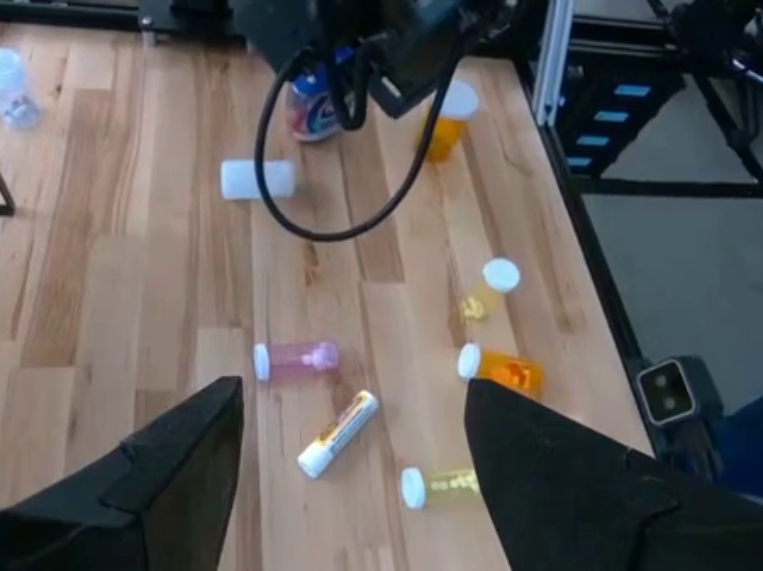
### If a robot misplaced the white cap near (411, 485) onto the pink bottle near (290, 361)'s location, which direction in the image fixes it, right or left? Format: JSON
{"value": "right"}

### Numbering the items starting from the image's right edge, which gets number 1, the white cap near (411, 485) or the pink bottle near (290, 361)? Format: JSON
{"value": "the white cap"}

### Does a band rising from the image's bottom edge touch the pink bottle near (290, 361) before it touches the white cap near (411, 485)? Format: JSON
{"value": "no"}

